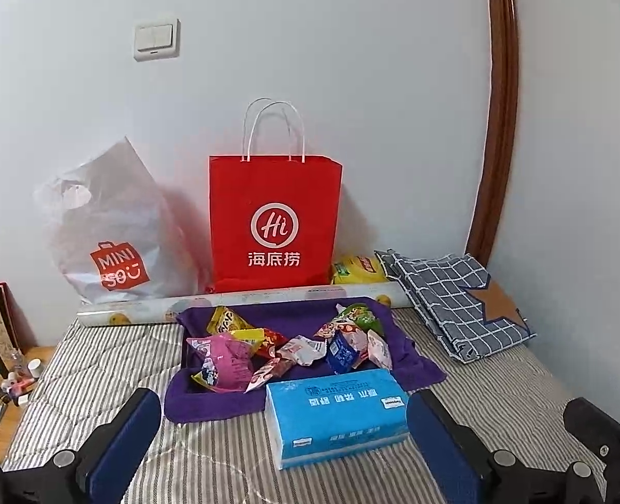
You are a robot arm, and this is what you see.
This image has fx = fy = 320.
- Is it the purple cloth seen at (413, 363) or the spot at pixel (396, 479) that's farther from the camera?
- The purple cloth seen at (413, 363).
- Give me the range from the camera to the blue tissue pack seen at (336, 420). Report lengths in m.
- 0.283 m.
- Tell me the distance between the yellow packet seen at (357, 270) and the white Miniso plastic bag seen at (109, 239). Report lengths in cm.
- 49.1 cm.
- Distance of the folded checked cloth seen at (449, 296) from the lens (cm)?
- 61.7 cm.
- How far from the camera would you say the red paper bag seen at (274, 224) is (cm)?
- 56.1 cm.
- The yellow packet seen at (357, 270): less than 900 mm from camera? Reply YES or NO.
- YES.
